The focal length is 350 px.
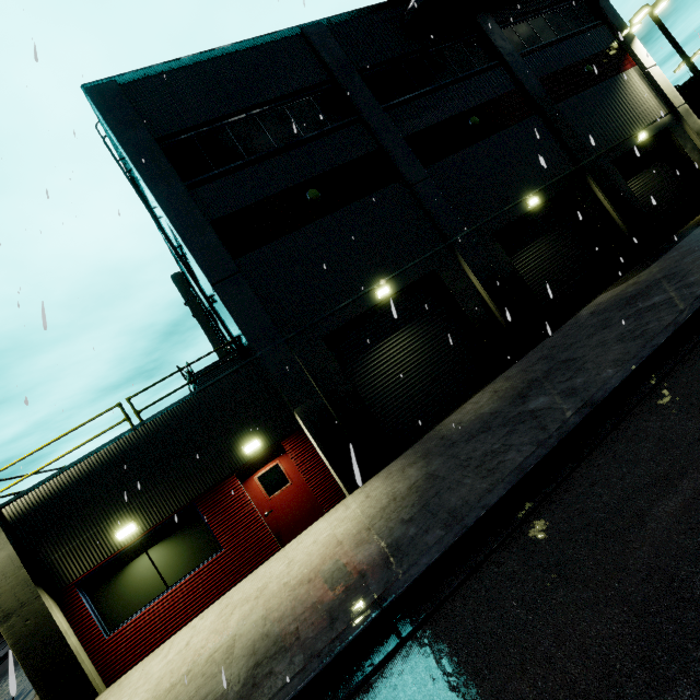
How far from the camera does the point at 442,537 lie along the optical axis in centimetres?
550

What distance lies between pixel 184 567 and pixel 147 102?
14177mm

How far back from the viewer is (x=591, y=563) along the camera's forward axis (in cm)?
390

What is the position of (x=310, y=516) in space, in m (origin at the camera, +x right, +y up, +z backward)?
(-1.15, -4.81, -10.09)

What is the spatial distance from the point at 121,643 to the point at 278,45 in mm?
19309

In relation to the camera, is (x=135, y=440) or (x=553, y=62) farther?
(x=553, y=62)

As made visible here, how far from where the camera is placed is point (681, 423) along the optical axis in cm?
503

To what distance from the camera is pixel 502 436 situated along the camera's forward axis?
7547 mm

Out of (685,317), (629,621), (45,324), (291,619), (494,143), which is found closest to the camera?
(45,324)

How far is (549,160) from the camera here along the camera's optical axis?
597 inches

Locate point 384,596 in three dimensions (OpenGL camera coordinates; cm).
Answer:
(50, -356, -505)

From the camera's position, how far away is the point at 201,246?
10672 mm

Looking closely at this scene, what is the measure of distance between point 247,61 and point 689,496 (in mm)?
16703

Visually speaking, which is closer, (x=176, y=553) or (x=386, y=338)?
(x=176, y=553)

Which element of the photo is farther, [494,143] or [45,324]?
[494,143]

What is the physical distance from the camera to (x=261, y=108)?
12.4 metres

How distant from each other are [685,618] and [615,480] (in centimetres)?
211

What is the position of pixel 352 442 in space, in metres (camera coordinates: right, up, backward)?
(0.08, -2.78, -10.52)

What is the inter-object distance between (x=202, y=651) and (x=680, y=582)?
26.2 ft

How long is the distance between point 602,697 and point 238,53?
17.8m

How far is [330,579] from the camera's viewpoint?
6.46m

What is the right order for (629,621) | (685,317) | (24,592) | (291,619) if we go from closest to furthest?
(629,621)
(291,619)
(685,317)
(24,592)

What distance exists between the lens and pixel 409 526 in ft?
21.2
